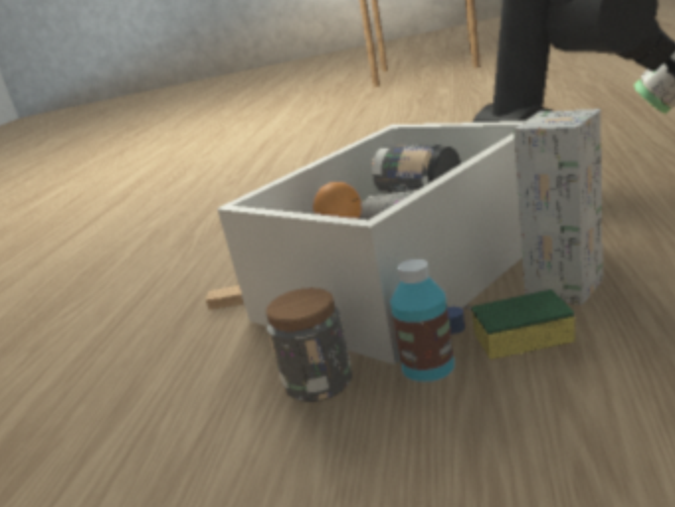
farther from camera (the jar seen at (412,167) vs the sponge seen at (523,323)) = jar
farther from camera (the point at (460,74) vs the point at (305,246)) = point at (460,74)
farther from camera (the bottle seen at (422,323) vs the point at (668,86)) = point at (668,86)
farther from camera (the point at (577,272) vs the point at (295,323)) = point at (577,272)
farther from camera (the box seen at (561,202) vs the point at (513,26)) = point at (513,26)
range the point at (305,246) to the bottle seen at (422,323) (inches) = 6.8
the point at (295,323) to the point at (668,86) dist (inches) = 36.0
